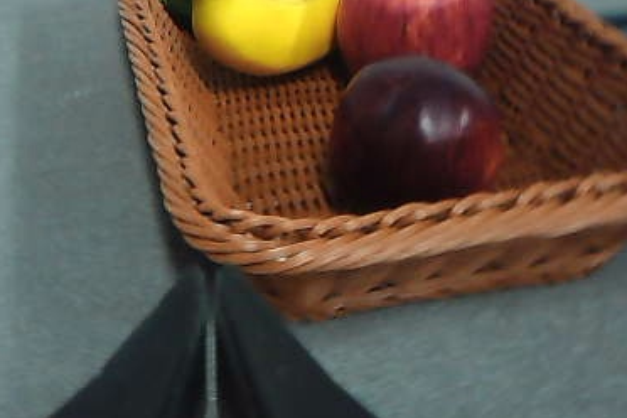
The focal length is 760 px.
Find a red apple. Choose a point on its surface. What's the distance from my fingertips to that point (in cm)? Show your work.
Where the fingertips would meet: pixel (217, 289), depth ≈ 12.3 cm
Red apple: pixel (417, 2), depth ≈ 32.4 cm
Ahead = object depth - fingertip depth = 32.4 - 12.3 = 20.1 cm
Right of the fingertips ≈ 8.6 cm
Down from the fingertips ≈ -7.3 cm
Distance = √(ahead² + right² + down²) = √(20.1² + 8.6² + (-7.3)²) = 23.0 cm
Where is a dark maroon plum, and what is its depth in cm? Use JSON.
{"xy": [413, 132], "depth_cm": 26.2}
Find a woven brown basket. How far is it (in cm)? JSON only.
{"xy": [216, 208], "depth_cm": 22.3}
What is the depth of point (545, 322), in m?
0.266
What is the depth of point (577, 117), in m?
0.311
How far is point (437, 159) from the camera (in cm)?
26.0
